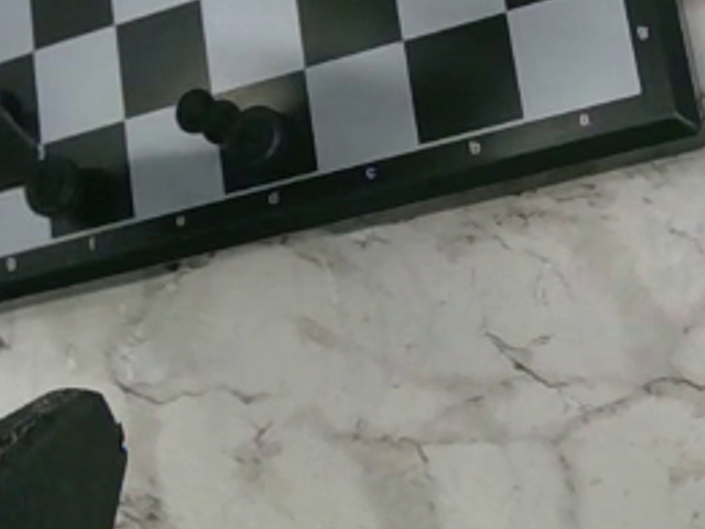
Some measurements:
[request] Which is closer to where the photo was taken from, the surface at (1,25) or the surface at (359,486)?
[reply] the surface at (359,486)
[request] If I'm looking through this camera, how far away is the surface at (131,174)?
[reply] 37.3 cm
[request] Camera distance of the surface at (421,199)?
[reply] 33.2 cm
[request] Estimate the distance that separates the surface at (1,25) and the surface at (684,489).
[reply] 26.4 cm
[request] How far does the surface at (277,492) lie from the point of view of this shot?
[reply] 35.8 cm
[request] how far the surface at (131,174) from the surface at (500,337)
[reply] 12.6 cm
